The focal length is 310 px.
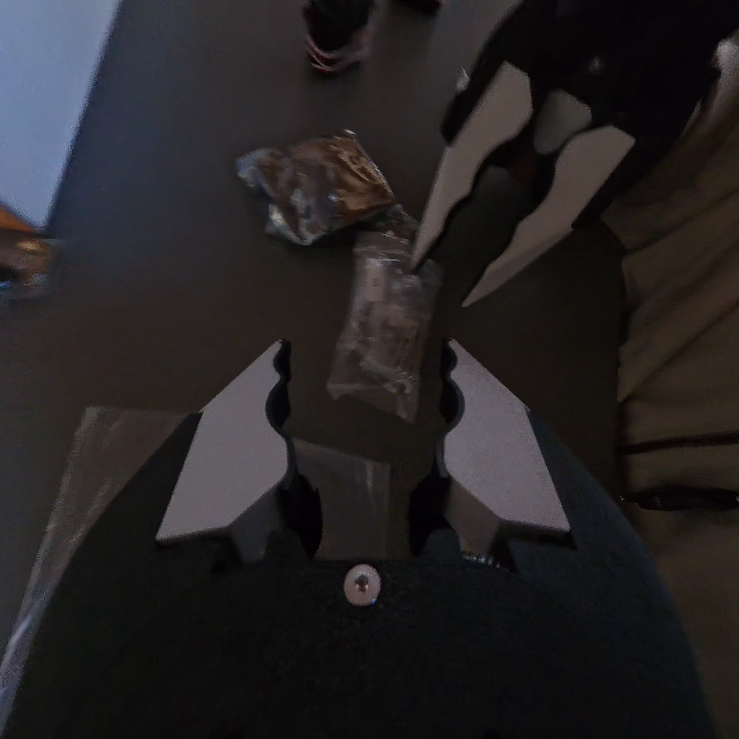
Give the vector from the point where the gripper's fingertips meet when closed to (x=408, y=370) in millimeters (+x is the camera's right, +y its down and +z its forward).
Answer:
(25, 15, 45)

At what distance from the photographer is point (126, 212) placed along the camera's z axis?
190 mm

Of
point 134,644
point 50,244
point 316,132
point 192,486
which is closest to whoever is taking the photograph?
point 134,644

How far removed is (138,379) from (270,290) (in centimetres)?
9.1

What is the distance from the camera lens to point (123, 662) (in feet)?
0.14

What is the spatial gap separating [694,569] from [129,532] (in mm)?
277

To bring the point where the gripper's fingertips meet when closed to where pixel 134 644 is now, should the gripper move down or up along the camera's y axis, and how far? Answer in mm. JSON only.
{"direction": "down", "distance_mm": 53}

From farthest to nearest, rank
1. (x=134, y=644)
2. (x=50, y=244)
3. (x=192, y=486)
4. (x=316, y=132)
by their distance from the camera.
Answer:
(x=316, y=132) → (x=50, y=244) → (x=192, y=486) → (x=134, y=644)

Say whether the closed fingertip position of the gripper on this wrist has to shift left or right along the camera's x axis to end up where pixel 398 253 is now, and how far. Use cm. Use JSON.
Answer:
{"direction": "right", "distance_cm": 2.0}

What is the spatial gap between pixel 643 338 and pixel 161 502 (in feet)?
1.00

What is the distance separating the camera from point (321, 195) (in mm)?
185

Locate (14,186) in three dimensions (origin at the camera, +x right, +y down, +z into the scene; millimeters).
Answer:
(-181, -93, 159)

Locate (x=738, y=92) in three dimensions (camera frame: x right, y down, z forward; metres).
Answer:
(0.209, -0.157, 0.176)

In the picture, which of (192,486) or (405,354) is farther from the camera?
(405,354)

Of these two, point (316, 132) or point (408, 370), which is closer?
point (408, 370)

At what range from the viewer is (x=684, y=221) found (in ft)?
0.73

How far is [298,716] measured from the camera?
38 mm

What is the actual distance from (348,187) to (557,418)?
213 millimetres

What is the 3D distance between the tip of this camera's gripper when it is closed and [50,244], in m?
0.19

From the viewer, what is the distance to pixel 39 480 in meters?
0.16

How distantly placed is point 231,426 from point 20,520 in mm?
163

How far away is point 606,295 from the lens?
25.1cm

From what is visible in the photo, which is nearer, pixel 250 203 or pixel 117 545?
pixel 117 545

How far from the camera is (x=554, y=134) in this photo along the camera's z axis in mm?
173

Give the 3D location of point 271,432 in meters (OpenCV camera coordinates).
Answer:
(-0.026, 0.017, 0.083)

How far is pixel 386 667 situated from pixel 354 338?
164 mm

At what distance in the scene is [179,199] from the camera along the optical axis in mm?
198
